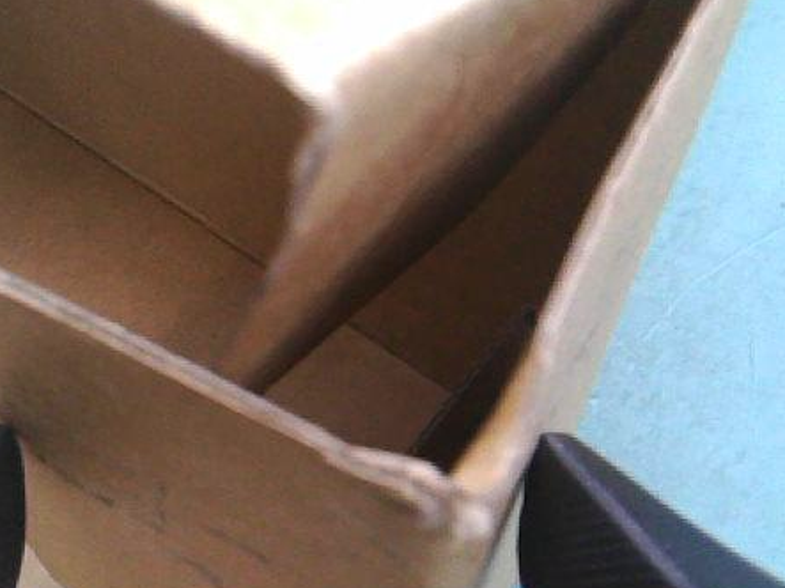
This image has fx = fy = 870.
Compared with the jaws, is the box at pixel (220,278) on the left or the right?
Left

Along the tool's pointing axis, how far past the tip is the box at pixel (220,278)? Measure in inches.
6.3 in

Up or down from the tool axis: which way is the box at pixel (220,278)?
Down

